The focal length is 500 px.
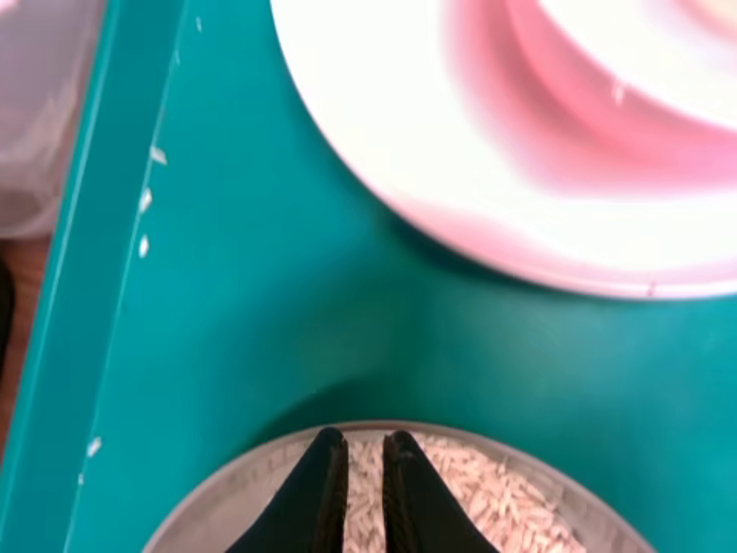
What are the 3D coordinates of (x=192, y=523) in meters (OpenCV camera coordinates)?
(-0.051, 0.072, 0.144)

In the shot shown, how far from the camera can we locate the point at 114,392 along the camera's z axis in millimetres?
154

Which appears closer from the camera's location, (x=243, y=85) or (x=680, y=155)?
(x=680, y=155)

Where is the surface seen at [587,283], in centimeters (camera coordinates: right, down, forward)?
(5.1, 0.2, 11.7)

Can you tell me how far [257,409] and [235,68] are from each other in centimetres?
10.6

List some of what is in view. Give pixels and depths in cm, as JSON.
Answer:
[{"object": "pale grey bowl", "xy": [235, 484], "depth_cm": 14.3}]

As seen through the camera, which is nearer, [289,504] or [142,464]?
[289,504]

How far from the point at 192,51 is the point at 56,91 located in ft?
0.161

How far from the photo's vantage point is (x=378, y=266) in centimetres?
14.5

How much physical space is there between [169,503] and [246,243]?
82 mm

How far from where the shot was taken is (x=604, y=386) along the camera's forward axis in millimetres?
133

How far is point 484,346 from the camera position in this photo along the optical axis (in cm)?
13.9

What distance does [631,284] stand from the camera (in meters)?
0.116

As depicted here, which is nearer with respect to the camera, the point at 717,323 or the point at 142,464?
the point at 717,323

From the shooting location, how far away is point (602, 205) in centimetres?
13.1

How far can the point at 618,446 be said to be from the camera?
0.432 ft

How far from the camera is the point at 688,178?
12.7 centimetres

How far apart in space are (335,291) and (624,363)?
0.082 m
